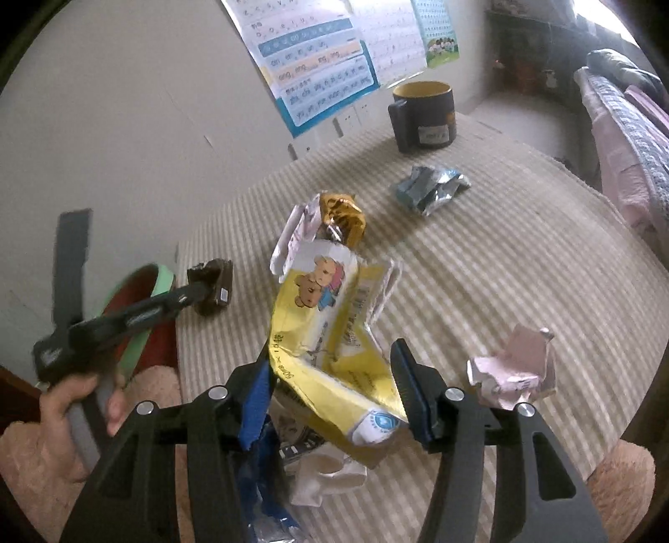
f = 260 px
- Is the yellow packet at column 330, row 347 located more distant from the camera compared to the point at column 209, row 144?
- nope
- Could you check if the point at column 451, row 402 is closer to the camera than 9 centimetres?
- yep
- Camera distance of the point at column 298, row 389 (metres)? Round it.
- Seen from the camera, the point at column 298, row 389 lies at a depth of 0.10 metres.
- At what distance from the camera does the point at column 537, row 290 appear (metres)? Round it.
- The camera sees the point at column 537, row 290 at a depth of 0.16 metres.
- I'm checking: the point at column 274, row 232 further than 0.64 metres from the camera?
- nope
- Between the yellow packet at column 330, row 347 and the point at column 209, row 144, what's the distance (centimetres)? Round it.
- The point at column 209, row 144 lies at a distance from the yellow packet at column 330, row 347 of about 56 centimetres.
